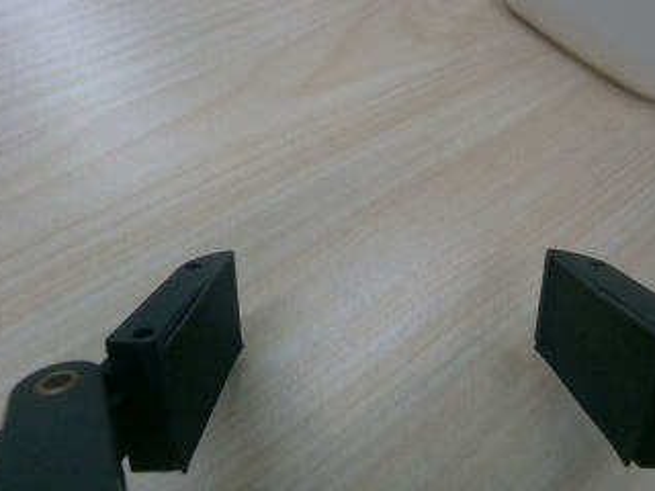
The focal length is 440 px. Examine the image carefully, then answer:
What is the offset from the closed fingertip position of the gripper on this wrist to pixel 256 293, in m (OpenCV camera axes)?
(-0.035, 0.006, 0.005)

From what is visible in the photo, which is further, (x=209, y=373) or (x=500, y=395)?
(x=500, y=395)

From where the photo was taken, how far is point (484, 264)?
12.2 cm

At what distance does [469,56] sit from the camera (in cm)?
17.0

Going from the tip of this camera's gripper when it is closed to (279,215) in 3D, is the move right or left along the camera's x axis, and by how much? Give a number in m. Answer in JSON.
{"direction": "left", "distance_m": 0.031}

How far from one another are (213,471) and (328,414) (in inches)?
1.06

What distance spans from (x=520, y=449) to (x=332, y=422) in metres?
0.043

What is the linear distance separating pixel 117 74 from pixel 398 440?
0.152 meters

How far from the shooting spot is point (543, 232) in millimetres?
128

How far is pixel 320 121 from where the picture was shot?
0.493ft

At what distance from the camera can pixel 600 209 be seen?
0.433ft

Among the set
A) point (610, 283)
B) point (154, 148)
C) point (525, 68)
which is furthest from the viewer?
point (525, 68)

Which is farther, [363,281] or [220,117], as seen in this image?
[220,117]

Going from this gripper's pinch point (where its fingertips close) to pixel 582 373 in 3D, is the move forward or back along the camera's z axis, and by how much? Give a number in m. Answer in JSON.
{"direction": "back", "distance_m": 0.033}

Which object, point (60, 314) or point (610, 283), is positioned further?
point (60, 314)

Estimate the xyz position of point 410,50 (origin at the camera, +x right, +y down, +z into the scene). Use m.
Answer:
(0.033, -0.077, 0.171)

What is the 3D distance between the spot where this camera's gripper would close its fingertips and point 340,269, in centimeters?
1.6

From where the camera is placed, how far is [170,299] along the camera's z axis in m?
0.074

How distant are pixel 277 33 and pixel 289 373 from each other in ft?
0.438

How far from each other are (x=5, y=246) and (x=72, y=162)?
0.031 metres

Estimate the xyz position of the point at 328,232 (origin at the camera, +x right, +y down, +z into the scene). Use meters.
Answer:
(0.001, -0.004, 0.127)

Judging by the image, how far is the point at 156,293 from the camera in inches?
3.03

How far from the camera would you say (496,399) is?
10.3 cm

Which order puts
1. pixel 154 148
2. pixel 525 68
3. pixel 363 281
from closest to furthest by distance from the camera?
pixel 363 281 → pixel 154 148 → pixel 525 68

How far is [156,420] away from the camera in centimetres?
6.7

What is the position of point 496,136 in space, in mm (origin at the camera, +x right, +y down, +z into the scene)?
(58, -37, 148)

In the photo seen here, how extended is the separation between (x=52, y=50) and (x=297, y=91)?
93mm
